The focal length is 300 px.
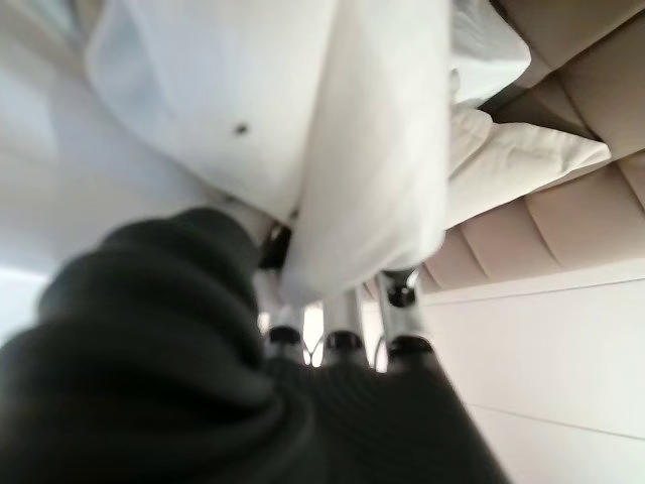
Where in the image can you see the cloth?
[362, 151]

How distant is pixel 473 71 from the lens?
0.363 m

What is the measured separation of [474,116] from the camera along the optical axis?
17.65 inches

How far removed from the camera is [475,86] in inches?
15.64
